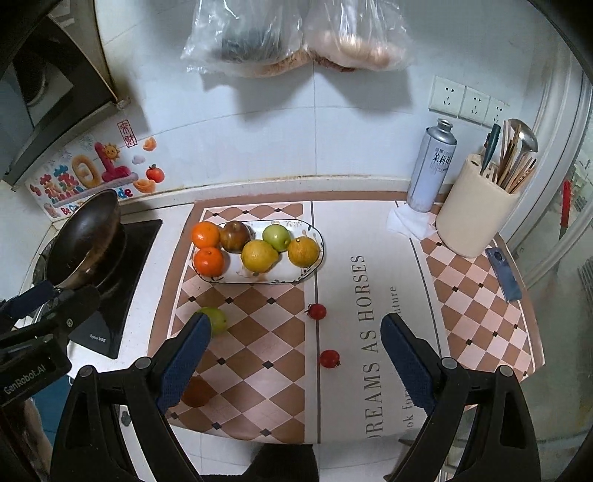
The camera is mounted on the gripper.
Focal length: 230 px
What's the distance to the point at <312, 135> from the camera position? Roughly 472 millimeters from the viewpoint.
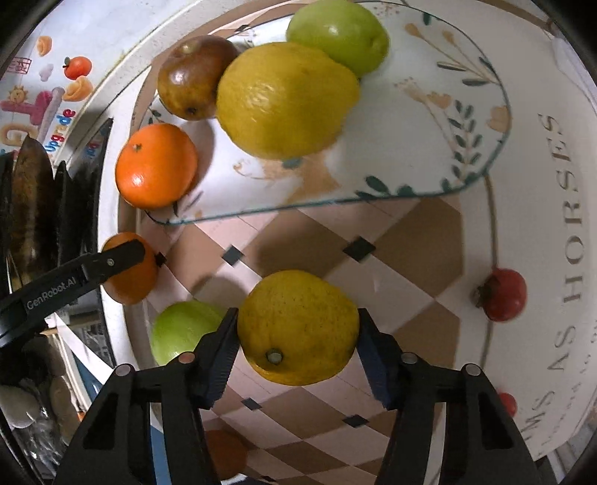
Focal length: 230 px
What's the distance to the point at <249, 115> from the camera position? Roughly 79 millimeters from the viewpoint.
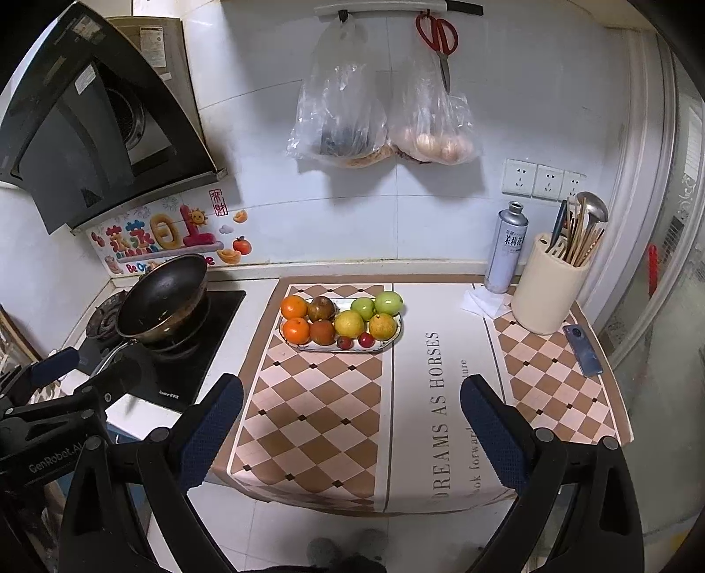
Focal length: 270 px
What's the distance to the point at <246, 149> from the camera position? Roughly 545 millimeters from the viewpoint.
